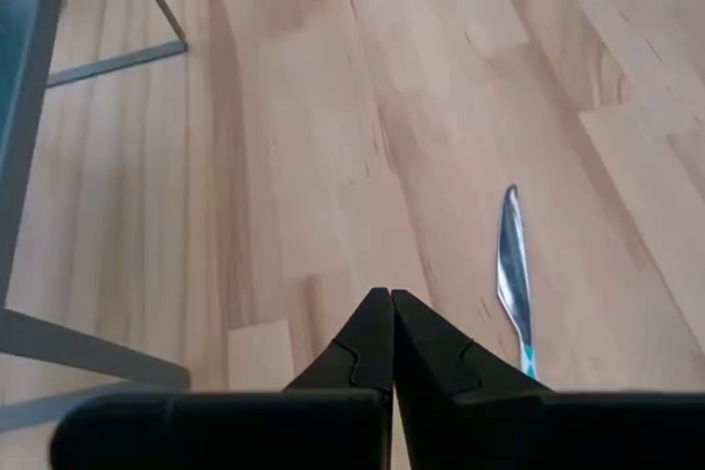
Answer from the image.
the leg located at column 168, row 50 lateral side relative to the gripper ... left
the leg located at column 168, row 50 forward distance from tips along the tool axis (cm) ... 33.8
